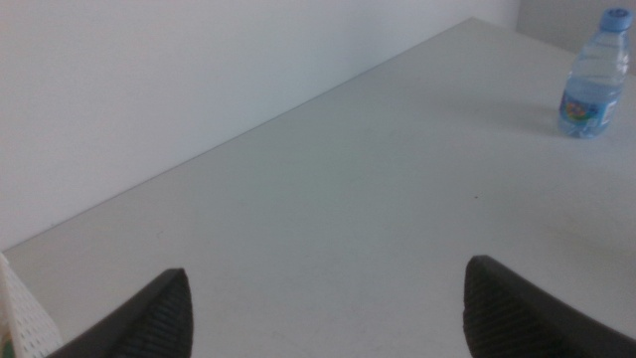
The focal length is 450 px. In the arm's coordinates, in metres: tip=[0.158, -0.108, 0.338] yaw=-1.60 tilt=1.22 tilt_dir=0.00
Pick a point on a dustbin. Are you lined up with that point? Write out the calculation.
Dustbin: pixel (20, 318)
Spot straight below the gripper: below the image
Gap right in the image: about -0.270 m
Gap up in the image: about 0.137 m
Image right, in the arm's axes = (cos(yaw), sin(yaw)) = (cos(-1.60), sin(-1.60)) = (-0.029, -1.000)
Image up, in the arm's axes = (-sin(yaw), cos(yaw)) = (1.000, -0.029)
Move = gap right * image right + gap up * image up = -0.270 * (-0.029, -1.000) + 0.137 * (1.000, -0.029) = (0.145, 0.266) m
New position = tip + move = (0.158, -0.108) + (0.145, 0.266) = (0.303, 0.158) m
Length of the move = sqrt(0.145^2 + 0.266^2) = 0.303 m
Lined up (within 0.02 m)? 0.303 >= 0.02, so no
